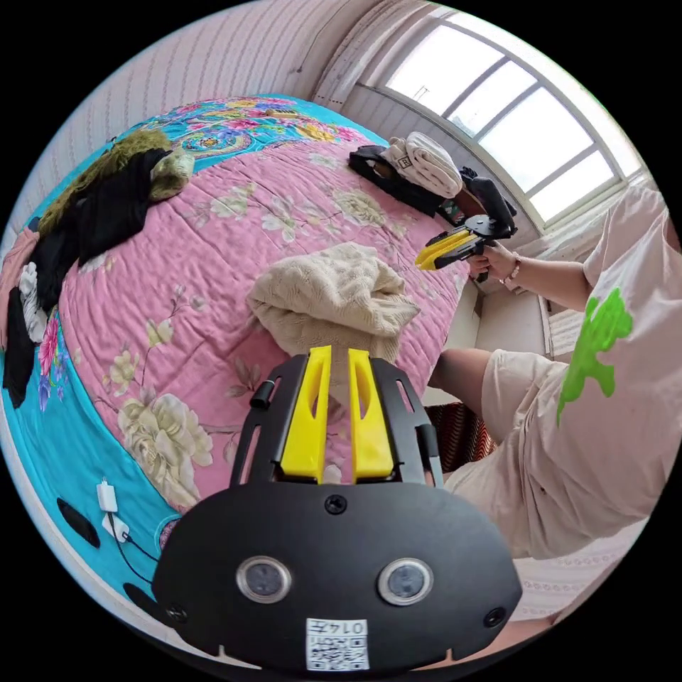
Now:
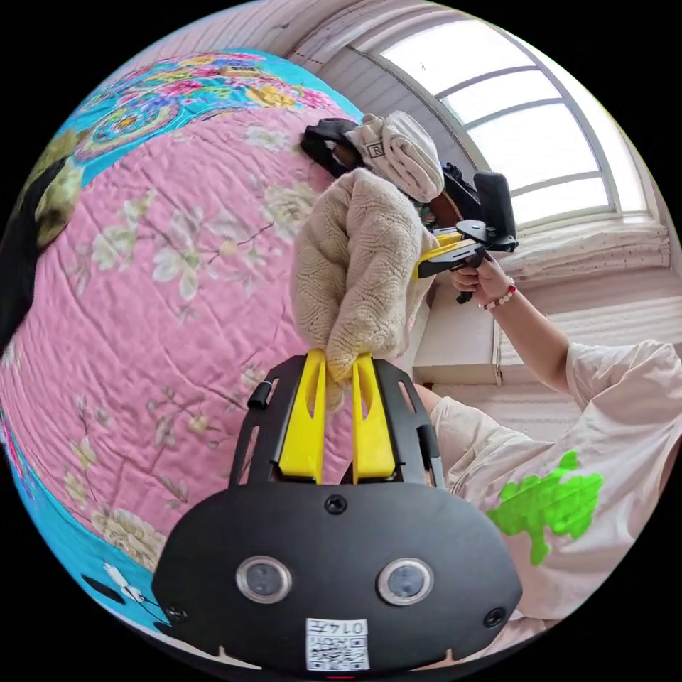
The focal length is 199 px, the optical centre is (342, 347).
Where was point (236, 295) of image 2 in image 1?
[322, 246]
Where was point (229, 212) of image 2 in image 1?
[311, 201]
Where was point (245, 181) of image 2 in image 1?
[317, 185]
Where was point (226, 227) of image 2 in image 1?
[310, 209]
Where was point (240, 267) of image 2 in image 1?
[323, 232]
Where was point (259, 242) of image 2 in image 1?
[334, 221]
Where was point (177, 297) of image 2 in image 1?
[280, 239]
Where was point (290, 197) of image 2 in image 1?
[351, 197]
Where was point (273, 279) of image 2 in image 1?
[346, 242]
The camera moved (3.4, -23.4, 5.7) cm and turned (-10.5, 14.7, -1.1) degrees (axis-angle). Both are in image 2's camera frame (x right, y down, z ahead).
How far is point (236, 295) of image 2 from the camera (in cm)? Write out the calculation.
Match in image 1: (322, 246)
Lens distortion: too large to triangulate
Depth by eye ≈ 31.7 cm
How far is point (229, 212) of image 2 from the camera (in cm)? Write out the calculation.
Match in image 1: (311, 201)
Lens distortion: too large to triangulate
Depth by eye ≈ 30.6 cm
